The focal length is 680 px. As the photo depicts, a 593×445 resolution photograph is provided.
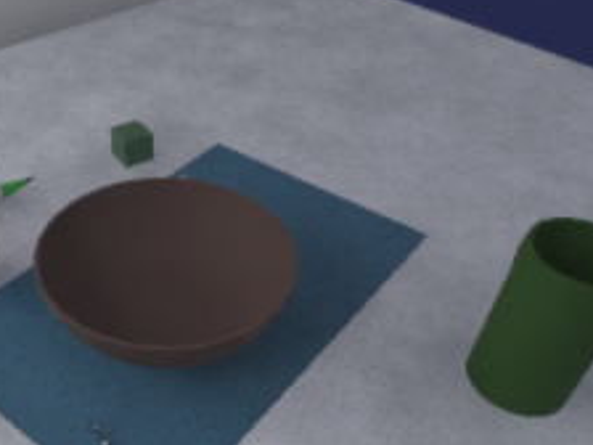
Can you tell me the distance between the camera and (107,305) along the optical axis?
1.597 ft

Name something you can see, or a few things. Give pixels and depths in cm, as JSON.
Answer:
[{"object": "bowl", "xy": [165, 271], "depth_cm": 52.6}, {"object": "mug", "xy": [554, 313], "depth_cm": 42.3}]

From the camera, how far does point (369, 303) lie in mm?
540

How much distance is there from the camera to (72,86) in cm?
75.8

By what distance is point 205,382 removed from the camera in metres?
0.452

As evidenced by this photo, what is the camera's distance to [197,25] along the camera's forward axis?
3.025 feet

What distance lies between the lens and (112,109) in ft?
2.381
